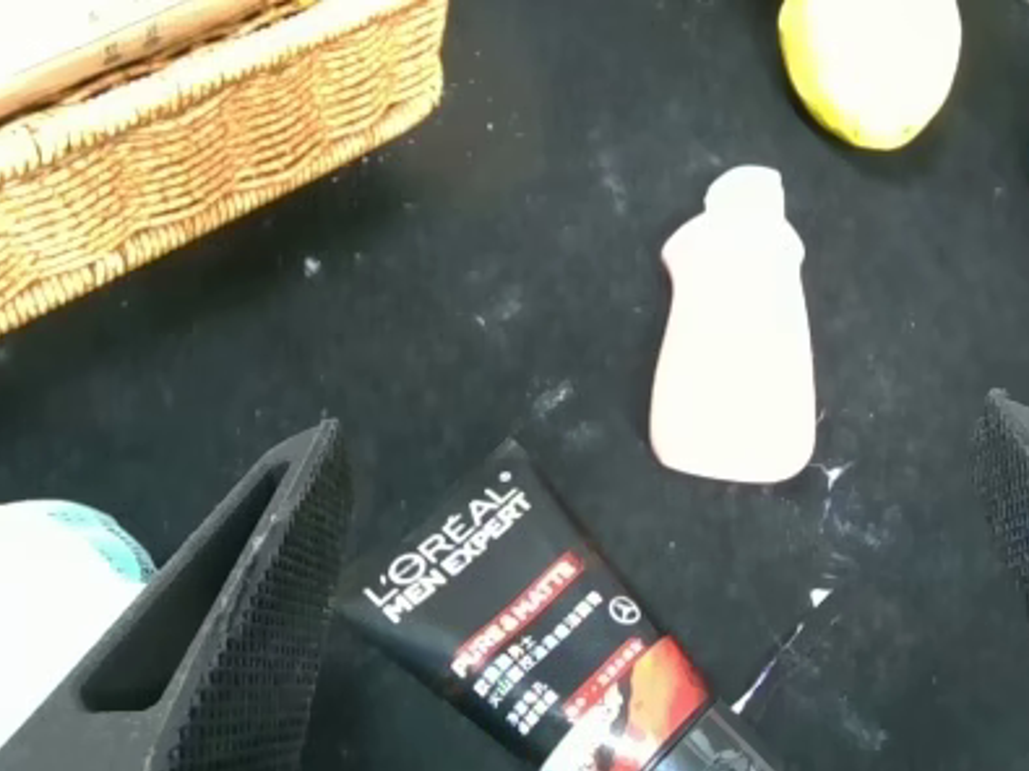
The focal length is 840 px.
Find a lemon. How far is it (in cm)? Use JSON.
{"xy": [866, 48], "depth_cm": 31.5}
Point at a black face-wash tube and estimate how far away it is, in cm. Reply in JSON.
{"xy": [491, 602], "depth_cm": 23.5}
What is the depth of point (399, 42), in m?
0.260
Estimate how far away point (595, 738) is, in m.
0.215
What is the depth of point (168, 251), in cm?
26.0
